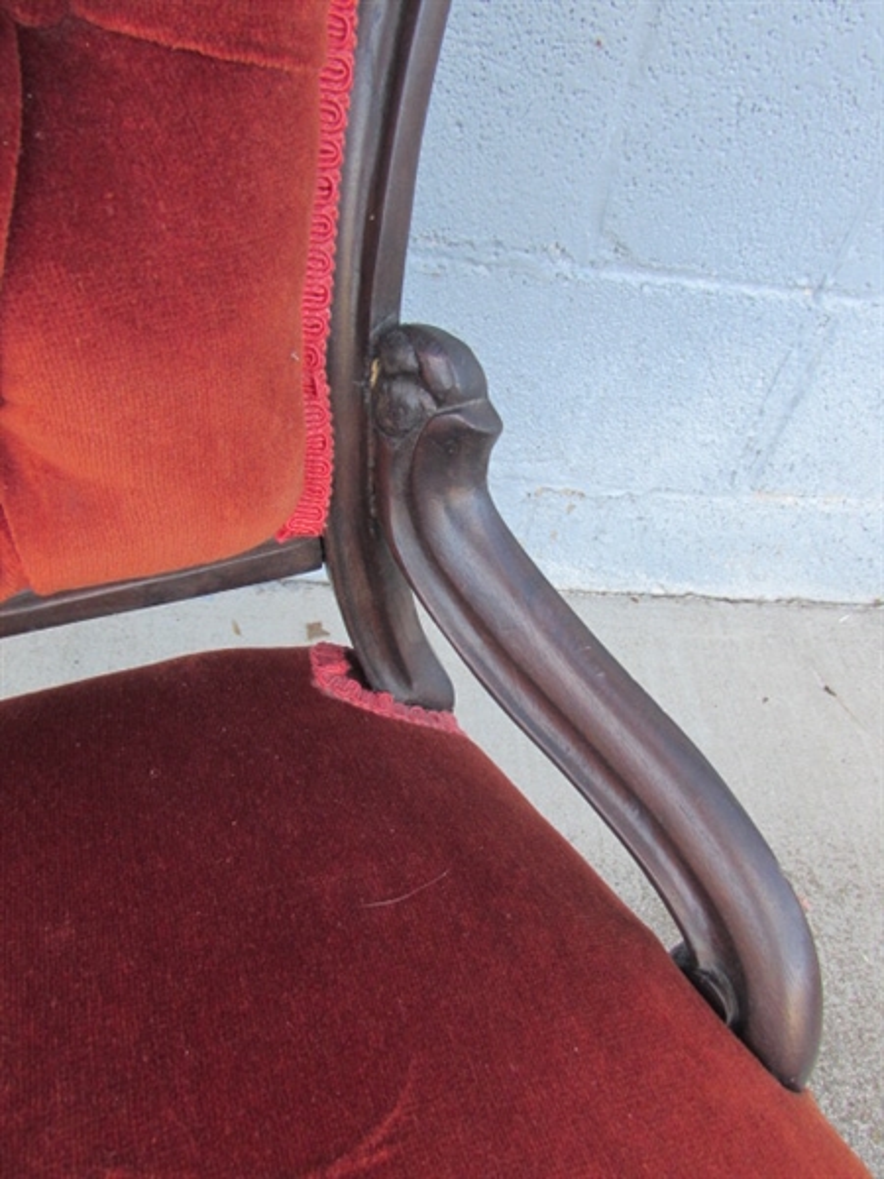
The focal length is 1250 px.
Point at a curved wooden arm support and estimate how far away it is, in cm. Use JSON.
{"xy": [586, 704], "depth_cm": 56.6}
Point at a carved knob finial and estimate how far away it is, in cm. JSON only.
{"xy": [421, 378], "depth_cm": 55.5}
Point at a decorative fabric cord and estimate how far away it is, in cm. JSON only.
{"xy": [360, 696], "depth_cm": 67.5}
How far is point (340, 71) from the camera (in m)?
0.505
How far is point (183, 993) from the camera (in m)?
0.537
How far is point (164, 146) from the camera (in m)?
0.456
